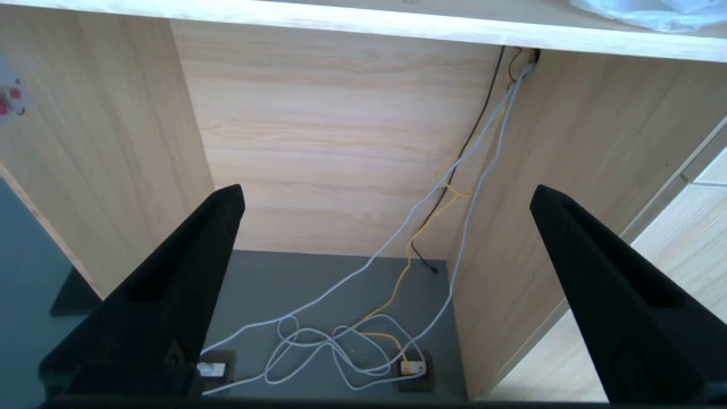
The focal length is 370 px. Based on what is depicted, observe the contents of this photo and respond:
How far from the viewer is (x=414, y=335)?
1088mm

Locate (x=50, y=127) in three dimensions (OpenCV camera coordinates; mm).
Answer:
(-395, -114, 479)

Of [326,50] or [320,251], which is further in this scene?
[320,251]

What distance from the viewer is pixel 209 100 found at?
2.786 feet

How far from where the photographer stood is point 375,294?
1.15 m

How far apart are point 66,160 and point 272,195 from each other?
0.56 metres

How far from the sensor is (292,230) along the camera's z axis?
1153 mm

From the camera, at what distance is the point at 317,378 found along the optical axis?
3.299ft

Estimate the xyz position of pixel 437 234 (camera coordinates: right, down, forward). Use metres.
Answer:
(0.219, 0.053, 1.159)

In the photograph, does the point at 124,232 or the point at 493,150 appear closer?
the point at 124,232

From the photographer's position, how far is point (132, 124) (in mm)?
644

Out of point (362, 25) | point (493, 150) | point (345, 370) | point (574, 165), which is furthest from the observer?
point (345, 370)

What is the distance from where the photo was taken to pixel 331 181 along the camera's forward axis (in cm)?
101.7

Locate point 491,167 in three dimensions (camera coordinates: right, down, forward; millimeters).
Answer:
(301, -119, 916)

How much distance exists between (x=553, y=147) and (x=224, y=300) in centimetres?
94.7

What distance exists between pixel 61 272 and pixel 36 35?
0.85 meters

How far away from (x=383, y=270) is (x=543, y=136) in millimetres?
651

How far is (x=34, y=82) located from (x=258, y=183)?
58.6 cm

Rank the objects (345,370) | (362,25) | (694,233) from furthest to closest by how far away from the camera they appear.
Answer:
(345,370) → (694,233) → (362,25)

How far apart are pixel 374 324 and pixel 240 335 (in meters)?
0.37

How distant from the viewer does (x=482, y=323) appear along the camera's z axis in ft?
3.08

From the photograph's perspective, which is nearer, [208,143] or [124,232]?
[124,232]

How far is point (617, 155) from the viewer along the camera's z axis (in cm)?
52.2
